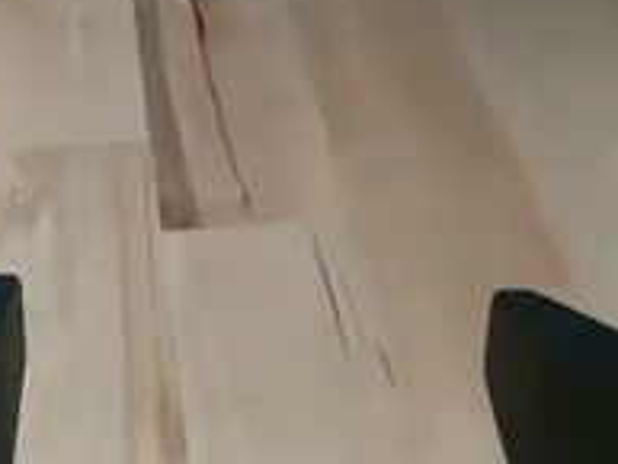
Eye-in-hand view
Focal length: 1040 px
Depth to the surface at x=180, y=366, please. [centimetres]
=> 21.0
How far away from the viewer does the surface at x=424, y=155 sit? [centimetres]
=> 25.9
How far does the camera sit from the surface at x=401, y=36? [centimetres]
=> 29.1
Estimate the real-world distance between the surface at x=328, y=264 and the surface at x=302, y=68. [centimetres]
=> 6.8
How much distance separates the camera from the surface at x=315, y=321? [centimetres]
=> 22.2
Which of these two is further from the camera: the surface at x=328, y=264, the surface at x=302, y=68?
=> surface at x=302, y=68
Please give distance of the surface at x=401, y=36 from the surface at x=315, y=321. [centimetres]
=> 10.4
